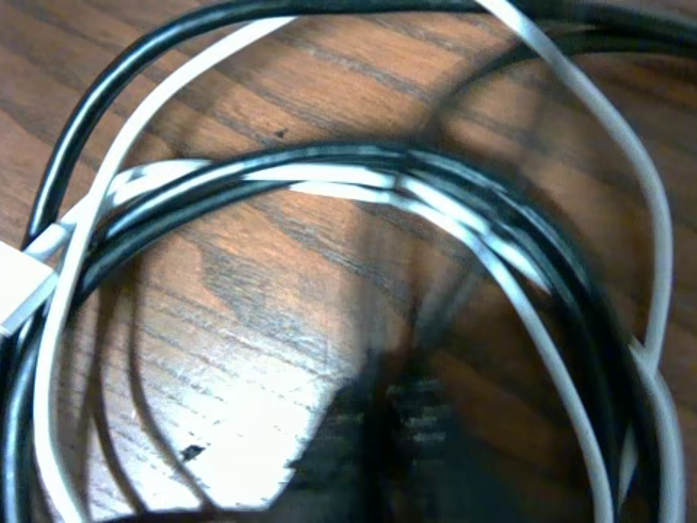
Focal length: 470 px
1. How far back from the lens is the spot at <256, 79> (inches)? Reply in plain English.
From the viewpoint of this photo, the spot at <256, 79> is 4.4 in away.
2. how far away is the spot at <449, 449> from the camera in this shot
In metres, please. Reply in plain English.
The camera is separated from the spot at <449, 449> by 0.067 m.
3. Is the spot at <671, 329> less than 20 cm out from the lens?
Yep.
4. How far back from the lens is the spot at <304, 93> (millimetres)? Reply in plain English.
Relative to the camera, the spot at <304, 93> sits at a depth of 109 mm.
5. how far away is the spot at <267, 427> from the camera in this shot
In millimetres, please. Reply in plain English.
Relative to the camera, the spot at <267, 427> sits at a depth of 104 mm.
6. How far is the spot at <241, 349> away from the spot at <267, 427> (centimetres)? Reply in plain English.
The actual distance between the spot at <241, 349> and the spot at <267, 427> is close to 1.8 cm.
